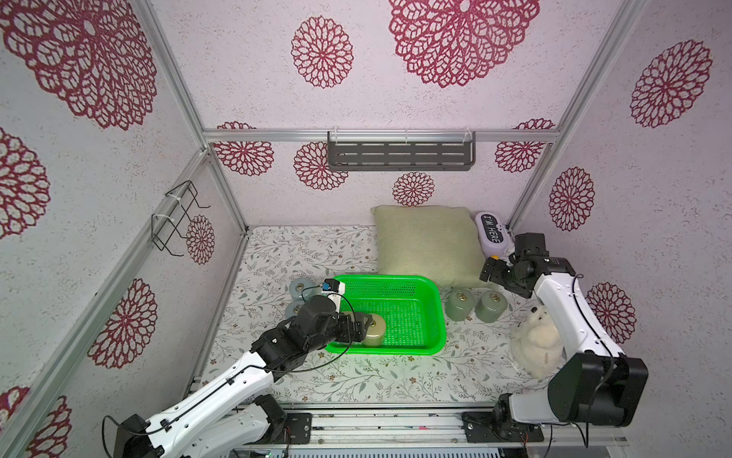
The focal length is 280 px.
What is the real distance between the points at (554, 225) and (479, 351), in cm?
53.1
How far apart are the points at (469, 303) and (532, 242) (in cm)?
33.2
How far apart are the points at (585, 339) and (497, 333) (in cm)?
50.5
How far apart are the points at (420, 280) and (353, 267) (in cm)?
28.1
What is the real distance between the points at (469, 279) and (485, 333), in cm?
18.4
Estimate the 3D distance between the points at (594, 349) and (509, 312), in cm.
57.0
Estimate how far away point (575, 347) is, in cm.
45.7
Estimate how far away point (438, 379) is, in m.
0.84
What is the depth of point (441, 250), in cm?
99.1
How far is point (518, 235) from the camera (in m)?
0.69
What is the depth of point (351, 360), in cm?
87.6
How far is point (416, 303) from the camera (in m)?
1.00
